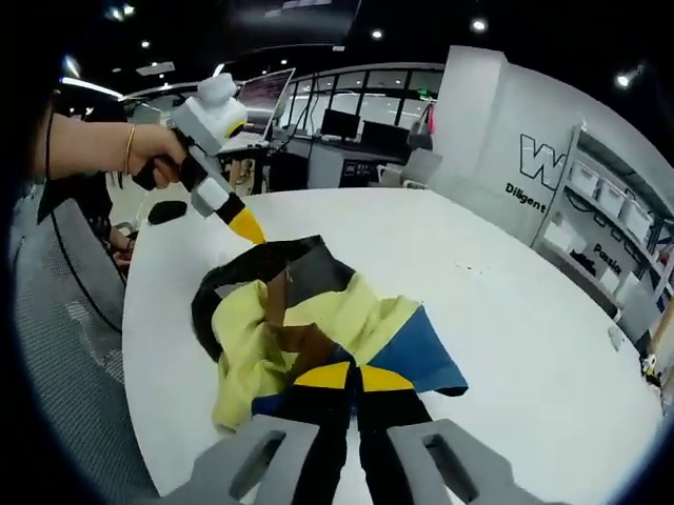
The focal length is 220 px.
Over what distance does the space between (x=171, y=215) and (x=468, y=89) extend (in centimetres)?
283.9

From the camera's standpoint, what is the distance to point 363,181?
228.7 cm

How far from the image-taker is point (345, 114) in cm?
244.9

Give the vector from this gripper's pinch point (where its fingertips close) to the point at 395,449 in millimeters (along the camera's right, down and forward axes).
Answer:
(2, -3, -82)

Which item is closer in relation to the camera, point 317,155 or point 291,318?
point 291,318

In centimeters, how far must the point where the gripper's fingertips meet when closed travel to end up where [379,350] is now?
5.2

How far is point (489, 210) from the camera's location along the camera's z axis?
0.93 meters

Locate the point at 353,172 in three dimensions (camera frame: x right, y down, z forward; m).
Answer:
(0.037, -0.943, 2.155)

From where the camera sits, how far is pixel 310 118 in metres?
4.62

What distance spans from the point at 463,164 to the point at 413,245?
2209 millimetres

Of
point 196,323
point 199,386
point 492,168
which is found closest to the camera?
point 199,386

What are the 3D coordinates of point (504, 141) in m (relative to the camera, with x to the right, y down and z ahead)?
(1.731, -1.365, 1.754)

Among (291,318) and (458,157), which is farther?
(458,157)

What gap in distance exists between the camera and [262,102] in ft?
1.68

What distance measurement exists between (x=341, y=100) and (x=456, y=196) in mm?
4284

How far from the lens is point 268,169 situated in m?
2.70

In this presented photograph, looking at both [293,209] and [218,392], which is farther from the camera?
[293,209]

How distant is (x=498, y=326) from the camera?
0.29 meters

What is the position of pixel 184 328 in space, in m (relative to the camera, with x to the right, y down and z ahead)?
(-0.182, 0.072, 0.189)

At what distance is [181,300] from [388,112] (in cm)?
412.4

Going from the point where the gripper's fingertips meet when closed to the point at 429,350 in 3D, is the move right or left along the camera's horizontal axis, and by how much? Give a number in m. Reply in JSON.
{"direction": "right", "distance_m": 0.057}

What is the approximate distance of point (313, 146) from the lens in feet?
7.35

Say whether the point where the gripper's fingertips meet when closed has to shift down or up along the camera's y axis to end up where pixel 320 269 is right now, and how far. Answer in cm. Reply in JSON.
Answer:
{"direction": "up", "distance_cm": 4.8}

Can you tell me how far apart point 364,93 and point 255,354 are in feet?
15.38

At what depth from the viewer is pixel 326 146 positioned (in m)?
2.10

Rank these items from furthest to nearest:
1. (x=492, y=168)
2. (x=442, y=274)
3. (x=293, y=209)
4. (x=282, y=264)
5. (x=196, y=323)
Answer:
1. (x=492, y=168)
2. (x=293, y=209)
3. (x=442, y=274)
4. (x=282, y=264)
5. (x=196, y=323)

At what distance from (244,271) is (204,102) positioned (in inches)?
7.68
